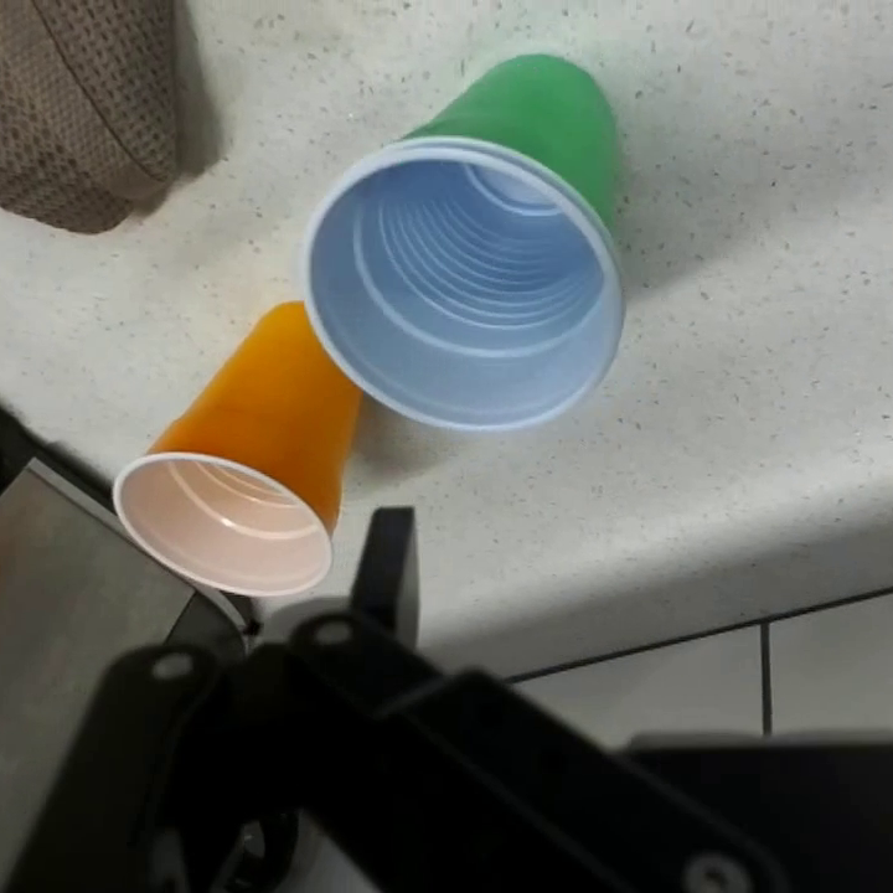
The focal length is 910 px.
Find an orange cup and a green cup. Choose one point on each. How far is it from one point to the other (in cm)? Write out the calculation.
Orange cup: at (226, 497), depth ~ 38.6 cm
Green cup: at (458, 258), depth ~ 30.4 cm
Gap in the image plane ~ 13.2 cm
Depth gap = 38.6 - 30.4 = 8.2 cm
Distance = sqrt(gap in the image plane**2 + depth gap**2) = sqrt(13.2**2 + 8.2**2) = 15.5 cm
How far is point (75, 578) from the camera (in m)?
0.54
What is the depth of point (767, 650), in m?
0.54
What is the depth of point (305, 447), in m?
0.35
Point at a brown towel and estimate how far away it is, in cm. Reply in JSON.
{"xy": [0, 97], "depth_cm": 32.8}
